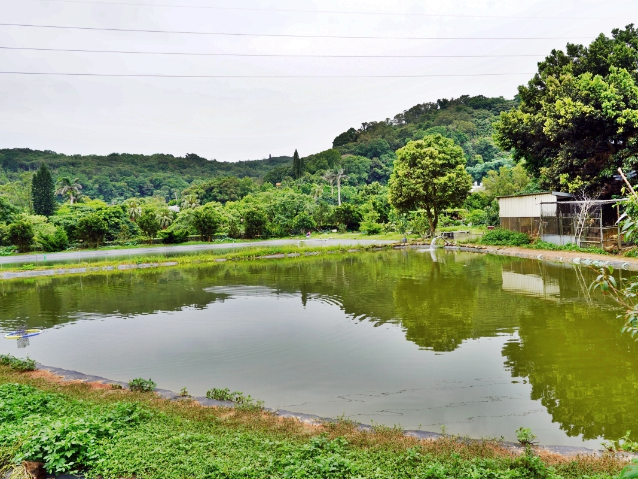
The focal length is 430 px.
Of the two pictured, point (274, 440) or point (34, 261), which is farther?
point (34, 261)

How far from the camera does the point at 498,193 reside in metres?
41.2

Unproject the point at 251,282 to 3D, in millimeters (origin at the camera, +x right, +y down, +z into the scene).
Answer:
(-2656, 1716, 17274)

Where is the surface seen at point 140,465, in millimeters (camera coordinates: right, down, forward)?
(-1605, 2033, 3979)

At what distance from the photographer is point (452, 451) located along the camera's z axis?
13.5ft

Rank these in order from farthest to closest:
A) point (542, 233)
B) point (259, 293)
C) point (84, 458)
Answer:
1. point (542, 233)
2. point (259, 293)
3. point (84, 458)

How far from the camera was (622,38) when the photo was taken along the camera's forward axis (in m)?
22.1

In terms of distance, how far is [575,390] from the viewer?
5720mm

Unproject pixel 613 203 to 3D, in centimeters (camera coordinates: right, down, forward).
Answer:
(1410, -173, 2007)

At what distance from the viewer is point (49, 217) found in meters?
45.2

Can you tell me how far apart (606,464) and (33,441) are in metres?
5.25

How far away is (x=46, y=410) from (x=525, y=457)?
5469mm

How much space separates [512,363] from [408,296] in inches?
227

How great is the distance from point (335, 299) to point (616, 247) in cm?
1230

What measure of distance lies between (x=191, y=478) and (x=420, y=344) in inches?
215

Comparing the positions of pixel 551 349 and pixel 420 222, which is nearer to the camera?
pixel 551 349

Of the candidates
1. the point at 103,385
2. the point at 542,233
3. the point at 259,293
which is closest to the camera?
the point at 103,385

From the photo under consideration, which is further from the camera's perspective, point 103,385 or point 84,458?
point 103,385

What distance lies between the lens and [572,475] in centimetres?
358

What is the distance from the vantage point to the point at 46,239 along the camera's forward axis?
3830 centimetres

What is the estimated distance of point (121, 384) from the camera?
6.77 meters

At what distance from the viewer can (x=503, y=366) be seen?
6825mm

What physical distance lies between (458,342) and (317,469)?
5195mm
